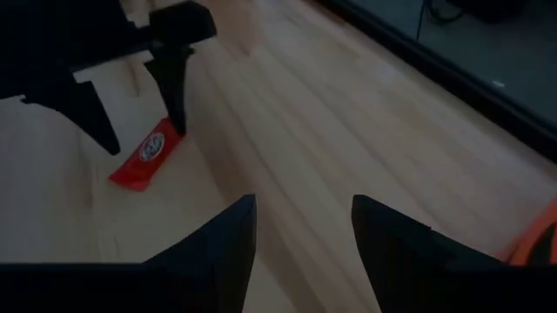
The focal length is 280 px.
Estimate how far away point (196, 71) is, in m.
0.38
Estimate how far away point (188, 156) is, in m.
0.29
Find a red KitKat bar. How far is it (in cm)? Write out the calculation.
Position in the image: (132, 176)
Edge pixels: (137, 147), (159, 167)
Size in the image = √((159 − 137)² + (167 − 147)²) = 30 px
True size ≈ 3.1 cm
Depth = focal length × true size ÷ size in the image = 280 × 3.1 ÷ 30 = 28.9 cm
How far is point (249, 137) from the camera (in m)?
0.30
